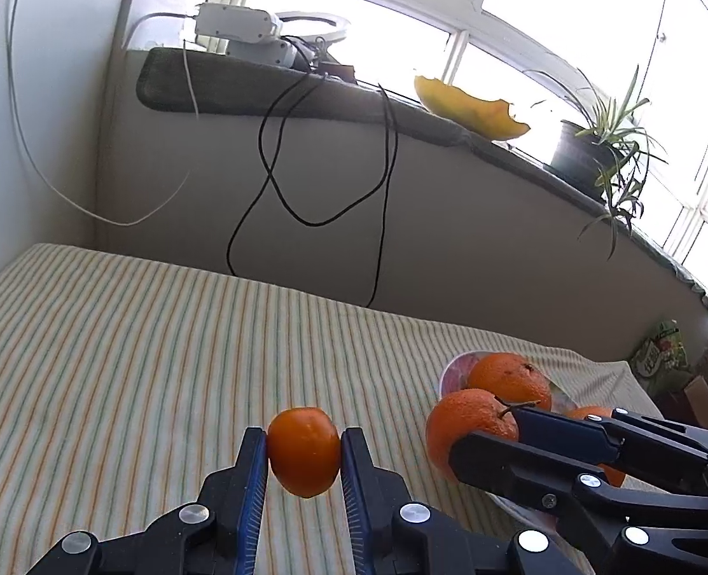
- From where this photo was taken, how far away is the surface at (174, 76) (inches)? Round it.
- around 15 in
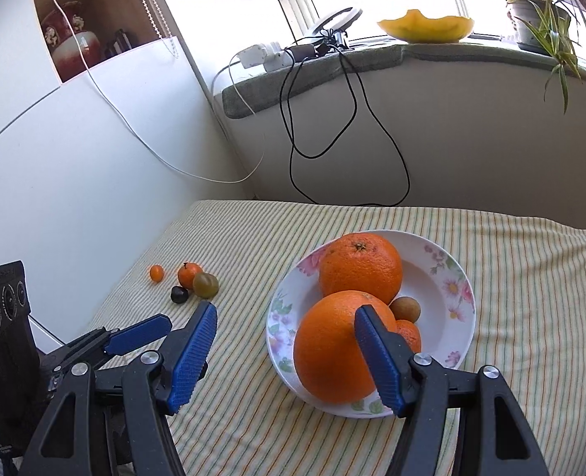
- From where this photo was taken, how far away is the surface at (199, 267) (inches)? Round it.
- around 13 in
